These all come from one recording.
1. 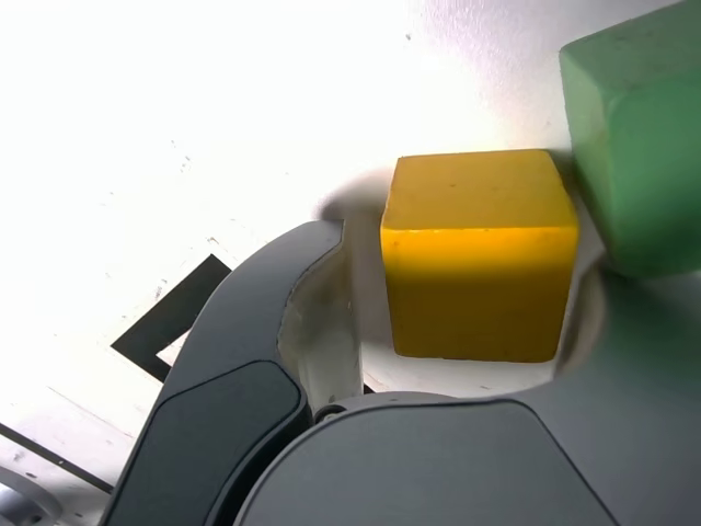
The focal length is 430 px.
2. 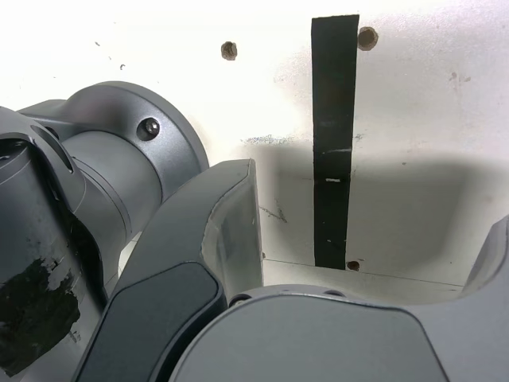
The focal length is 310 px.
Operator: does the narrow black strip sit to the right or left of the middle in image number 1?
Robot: Left
